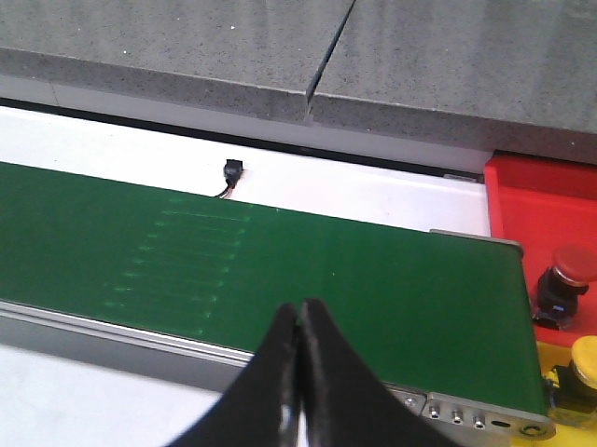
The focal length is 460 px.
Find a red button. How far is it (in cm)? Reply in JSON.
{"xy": [575, 261], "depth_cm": 37.5}
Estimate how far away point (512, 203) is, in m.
0.537
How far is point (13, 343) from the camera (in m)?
0.385
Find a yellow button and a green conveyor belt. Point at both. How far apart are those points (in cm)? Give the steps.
Yellow button: pixel (585, 346), depth ≈ 32.3 cm
Green conveyor belt: pixel (432, 306), depth ≈ 34.9 cm
Gap in the image plane ≈ 10.1 cm
Depth gap = 34.9 - 32.3 = 2.6 cm
Total distance = sqrt(gap in the image plane^2 + depth gap^2) = sqrt(10.1^2 + 2.6^2) = 10.4 cm
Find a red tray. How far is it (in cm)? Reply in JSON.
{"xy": [542, 199], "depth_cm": 54.4}
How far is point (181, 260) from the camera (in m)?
0.376
